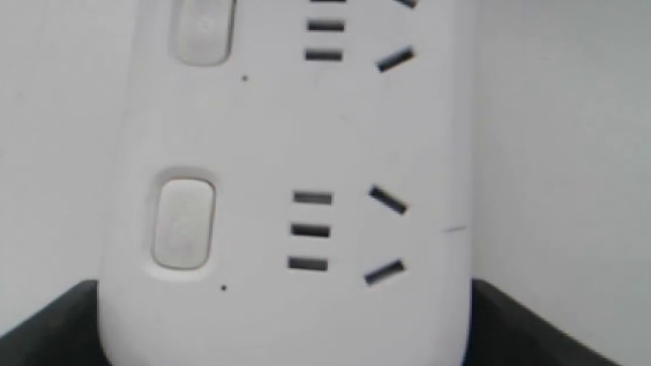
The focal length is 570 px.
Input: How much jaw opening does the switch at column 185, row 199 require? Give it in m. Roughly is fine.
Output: 0.01 m
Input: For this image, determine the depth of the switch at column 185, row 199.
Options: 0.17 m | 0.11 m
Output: 0.11 m
